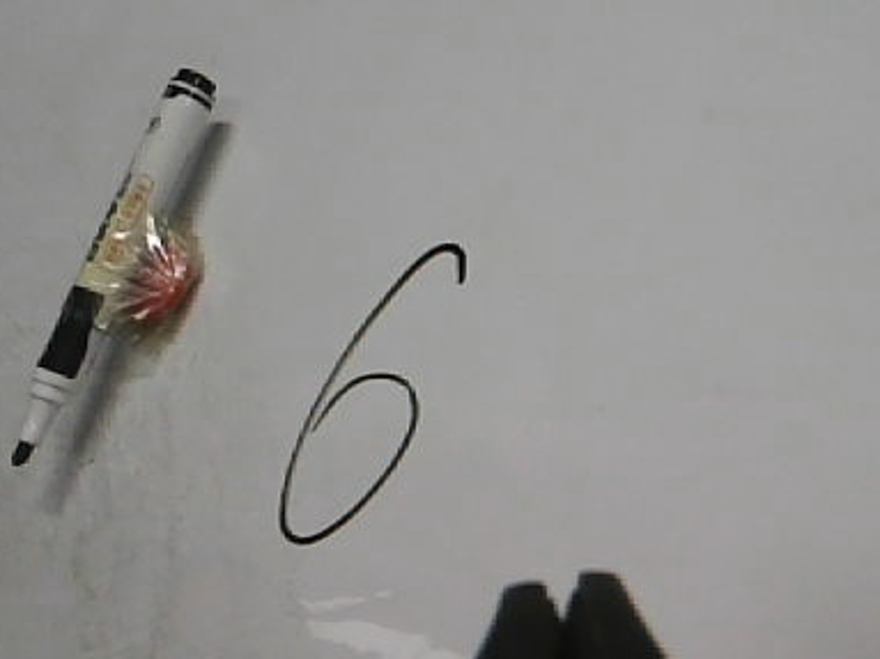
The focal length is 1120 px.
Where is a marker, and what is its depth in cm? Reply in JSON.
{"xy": [168, 148], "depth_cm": 37.7}
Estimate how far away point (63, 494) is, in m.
0.37
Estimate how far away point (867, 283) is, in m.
0.26
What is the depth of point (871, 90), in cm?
28.1
